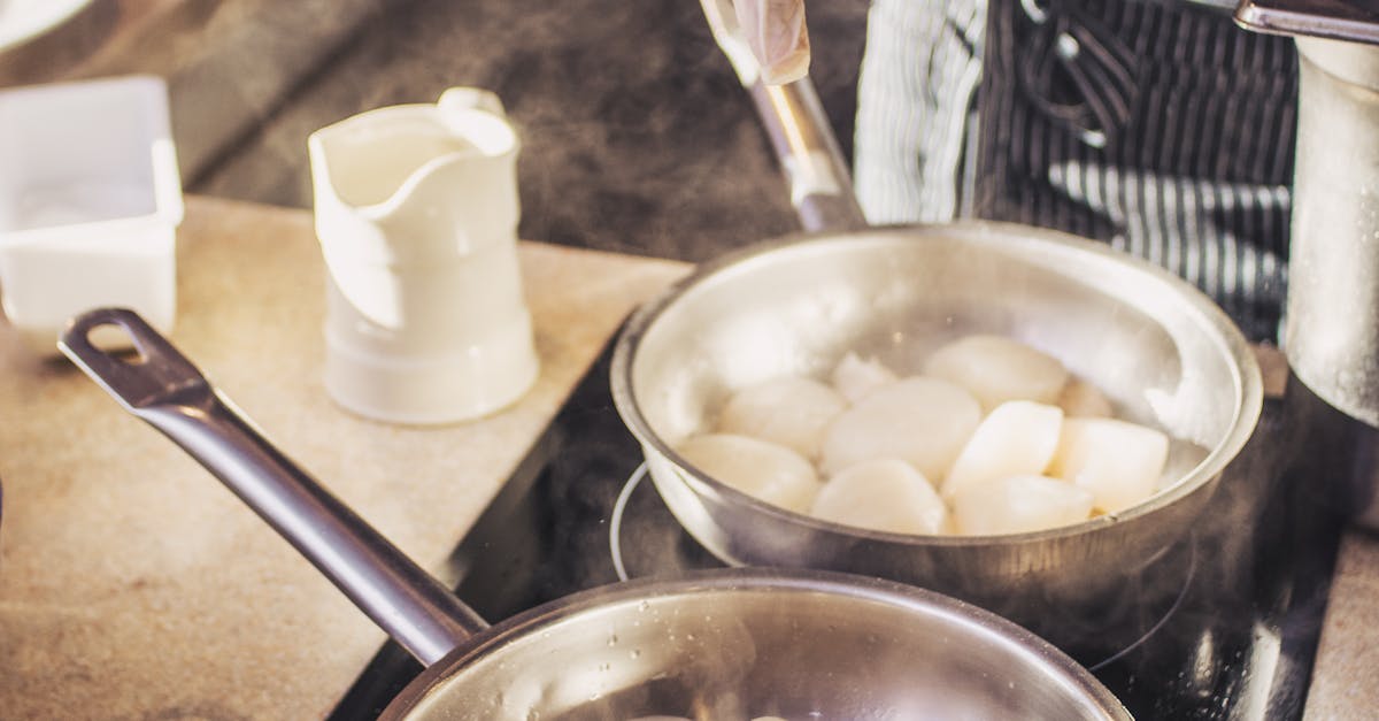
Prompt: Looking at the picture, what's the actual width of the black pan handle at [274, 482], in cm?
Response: Best guess: 2.1 centimetres.

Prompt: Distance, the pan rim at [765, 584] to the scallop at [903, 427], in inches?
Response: Roughly 6.0 inches in a straight line.

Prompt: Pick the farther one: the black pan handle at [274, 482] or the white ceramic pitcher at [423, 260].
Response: the white ceramic pitcher

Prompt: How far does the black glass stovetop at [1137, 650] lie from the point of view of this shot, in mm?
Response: The black glass stovetop at [1137, 650] sits about 681 millimetres away.

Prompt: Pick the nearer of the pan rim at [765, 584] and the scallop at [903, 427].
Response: The pan rim is in front.

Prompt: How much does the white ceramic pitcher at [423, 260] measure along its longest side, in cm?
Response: 13.4 centimetres end to end.

